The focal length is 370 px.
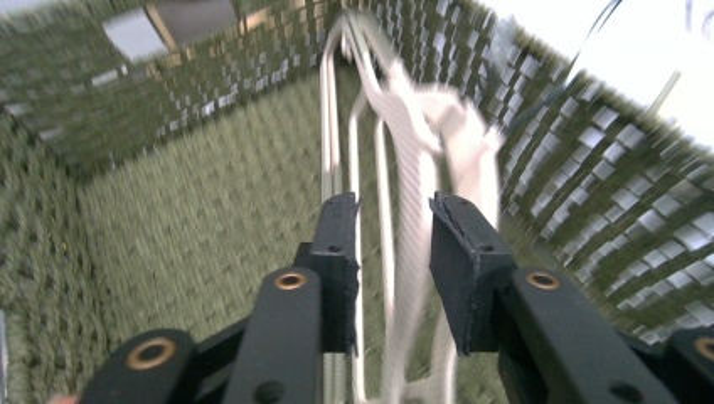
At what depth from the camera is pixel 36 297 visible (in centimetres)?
17.5

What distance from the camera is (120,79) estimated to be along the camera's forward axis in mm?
252

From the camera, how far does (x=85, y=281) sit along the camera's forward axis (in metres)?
0.225

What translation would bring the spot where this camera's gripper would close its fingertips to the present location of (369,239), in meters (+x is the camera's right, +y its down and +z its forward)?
(-0.001, 0.019, 0.130)

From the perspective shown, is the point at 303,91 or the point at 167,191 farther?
the point at 303,91

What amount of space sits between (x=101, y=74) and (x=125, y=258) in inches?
4.93

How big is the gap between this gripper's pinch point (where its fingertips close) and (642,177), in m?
0.109

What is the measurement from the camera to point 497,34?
0.171 m

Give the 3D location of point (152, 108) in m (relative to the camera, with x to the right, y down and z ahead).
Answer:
(-0.156, -0.071, 0.278)

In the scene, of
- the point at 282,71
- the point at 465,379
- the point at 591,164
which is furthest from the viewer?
the point at 282,71

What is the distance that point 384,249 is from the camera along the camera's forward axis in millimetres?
236

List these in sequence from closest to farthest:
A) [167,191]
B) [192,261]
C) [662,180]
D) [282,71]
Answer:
1. [662,180]
2. [192,261]
3. [167,191]
4. [282,71]

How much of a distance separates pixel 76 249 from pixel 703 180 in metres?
0.323

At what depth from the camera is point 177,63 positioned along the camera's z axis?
26.4 centimetres

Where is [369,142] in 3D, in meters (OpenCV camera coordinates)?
(0.011, -0.046, 0.284)

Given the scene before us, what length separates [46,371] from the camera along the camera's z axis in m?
0.159

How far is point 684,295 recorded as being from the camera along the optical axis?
15.5cm

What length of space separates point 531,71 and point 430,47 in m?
0.075

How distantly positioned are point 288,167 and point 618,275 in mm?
216

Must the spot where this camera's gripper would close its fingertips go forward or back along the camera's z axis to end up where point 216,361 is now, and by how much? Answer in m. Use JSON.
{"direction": "back", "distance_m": 0.050}

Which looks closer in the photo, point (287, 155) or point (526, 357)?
point (526, 357)

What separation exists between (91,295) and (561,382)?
262 millimetres

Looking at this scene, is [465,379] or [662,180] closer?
[662,180]

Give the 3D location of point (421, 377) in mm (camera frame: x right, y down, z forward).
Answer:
(37, 98, 202)

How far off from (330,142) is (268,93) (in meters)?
0.080

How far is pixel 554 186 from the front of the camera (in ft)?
0.621

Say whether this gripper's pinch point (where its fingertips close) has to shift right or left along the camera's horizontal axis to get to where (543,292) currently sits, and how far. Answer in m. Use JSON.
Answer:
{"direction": "right", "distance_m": 0.022}
